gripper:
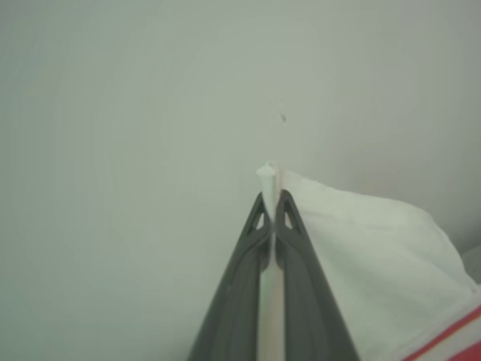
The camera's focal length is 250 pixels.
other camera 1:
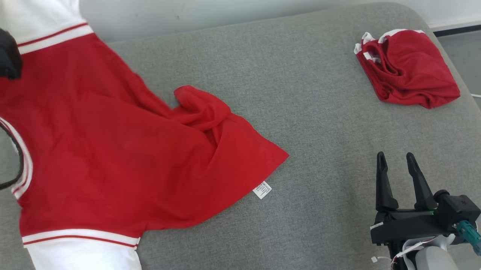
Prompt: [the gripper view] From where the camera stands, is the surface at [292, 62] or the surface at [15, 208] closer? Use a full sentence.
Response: Of the surface at [292, 62] and the surface at [15, 208], the camera is closer to the surface at [292, 62].

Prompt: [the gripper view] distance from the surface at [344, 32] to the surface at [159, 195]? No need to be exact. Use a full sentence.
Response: The distance from the surface at [344, 32] to the surface at [159, 195] is 334 mm.

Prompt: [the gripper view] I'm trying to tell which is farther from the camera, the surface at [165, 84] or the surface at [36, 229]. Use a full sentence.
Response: Between the surface at [165, 84] and the surface at [36, 229], the greater distance from the camera belongs to the surface at [36, 229].

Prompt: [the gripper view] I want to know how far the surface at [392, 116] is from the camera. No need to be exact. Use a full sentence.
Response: In camera coordinates, the surface at [392, 116] has a depth of 342 mm.

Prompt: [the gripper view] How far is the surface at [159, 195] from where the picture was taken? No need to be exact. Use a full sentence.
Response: From where the picture was taken, the surface at [159, 195] is about 366 mm away.

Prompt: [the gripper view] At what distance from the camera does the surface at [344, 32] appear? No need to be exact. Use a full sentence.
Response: In camera coordinates, the surface at [344, 32] has a depth of 302 mm.

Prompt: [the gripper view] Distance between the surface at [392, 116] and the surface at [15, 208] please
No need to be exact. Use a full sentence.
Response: The distance from the surface at [392, 116] to the surface at [15, 208] is 560 mm.

